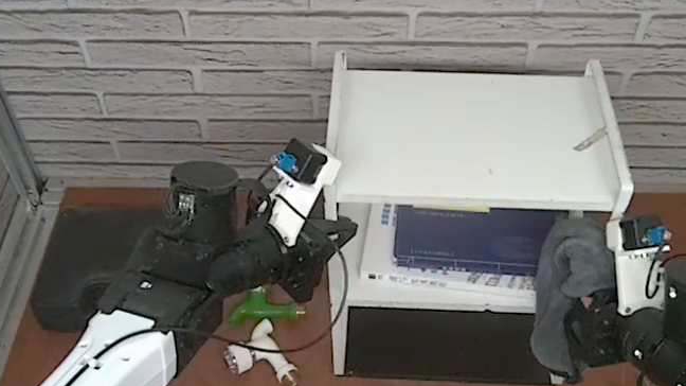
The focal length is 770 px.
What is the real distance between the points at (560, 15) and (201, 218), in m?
0.645
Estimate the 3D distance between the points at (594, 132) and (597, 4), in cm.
30.7
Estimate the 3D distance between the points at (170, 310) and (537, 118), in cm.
44.7
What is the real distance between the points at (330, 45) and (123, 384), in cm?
66.8
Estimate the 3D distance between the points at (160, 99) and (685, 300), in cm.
81.0
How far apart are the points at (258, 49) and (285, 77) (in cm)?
6.0
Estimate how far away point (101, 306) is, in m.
0.587
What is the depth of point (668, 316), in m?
0.642
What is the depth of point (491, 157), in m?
0.782
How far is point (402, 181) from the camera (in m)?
0.754
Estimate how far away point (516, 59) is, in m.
1.089
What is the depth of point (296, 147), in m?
0.684
